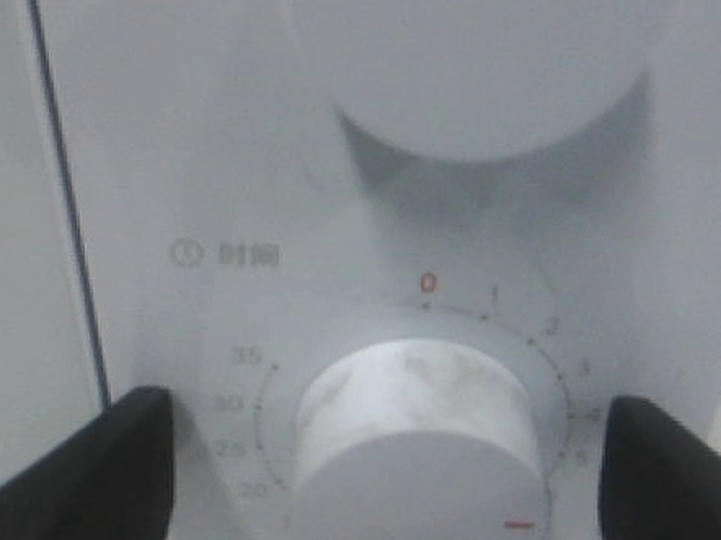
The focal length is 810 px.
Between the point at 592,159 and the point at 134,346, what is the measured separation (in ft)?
0.21

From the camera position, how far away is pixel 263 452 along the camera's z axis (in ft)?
0.41

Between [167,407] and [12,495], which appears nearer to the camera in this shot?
[12,495]

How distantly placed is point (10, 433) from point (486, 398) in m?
0.07

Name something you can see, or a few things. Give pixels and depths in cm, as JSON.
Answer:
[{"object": "round timer knob", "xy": [420, 444], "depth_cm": 10.4}]

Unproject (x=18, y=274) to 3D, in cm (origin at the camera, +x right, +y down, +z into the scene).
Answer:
(-4.4, 0.1, 10.7)

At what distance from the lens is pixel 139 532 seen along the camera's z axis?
0.10m

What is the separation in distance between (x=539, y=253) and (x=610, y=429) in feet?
0.10

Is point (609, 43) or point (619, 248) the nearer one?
point (609, 43)

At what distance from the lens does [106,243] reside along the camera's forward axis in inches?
4.11

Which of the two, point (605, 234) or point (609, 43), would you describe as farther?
point (605, 234)

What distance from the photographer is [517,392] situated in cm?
11.4

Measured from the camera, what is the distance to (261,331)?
112 millimetres

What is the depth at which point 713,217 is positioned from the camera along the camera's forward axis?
4.04 inches

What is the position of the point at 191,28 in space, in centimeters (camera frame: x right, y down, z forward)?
(-1.8, -2.6, 8.8)

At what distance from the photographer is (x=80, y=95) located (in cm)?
9.3

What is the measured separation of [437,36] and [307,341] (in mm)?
53

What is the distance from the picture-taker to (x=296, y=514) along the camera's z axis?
11.1cm
